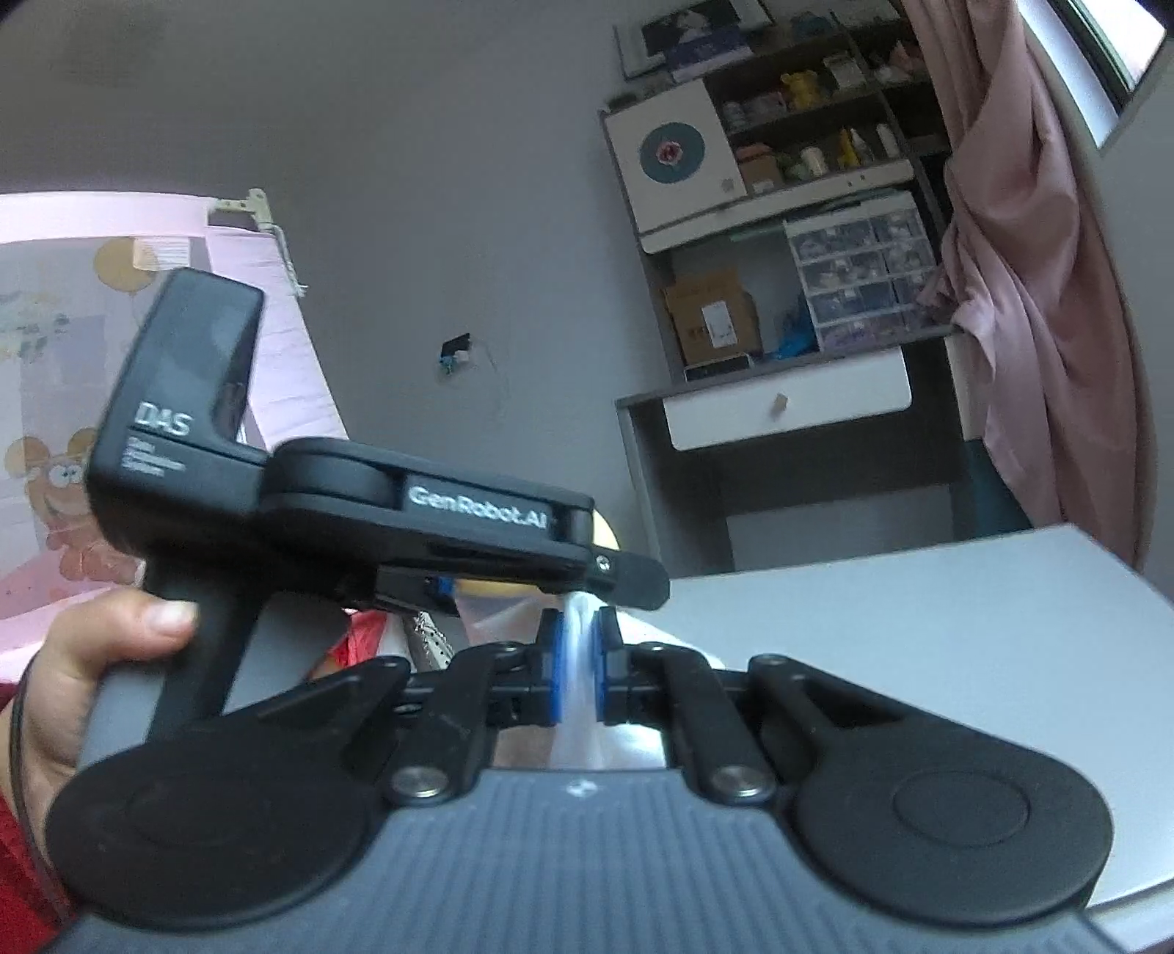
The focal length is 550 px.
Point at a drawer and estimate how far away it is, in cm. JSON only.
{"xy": [866, 385], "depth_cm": 98.0}
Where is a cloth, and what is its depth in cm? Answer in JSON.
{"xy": [1045, 452], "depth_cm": 74.5}
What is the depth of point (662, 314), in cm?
155.2
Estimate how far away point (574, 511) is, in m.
0.132
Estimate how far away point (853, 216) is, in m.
1.139
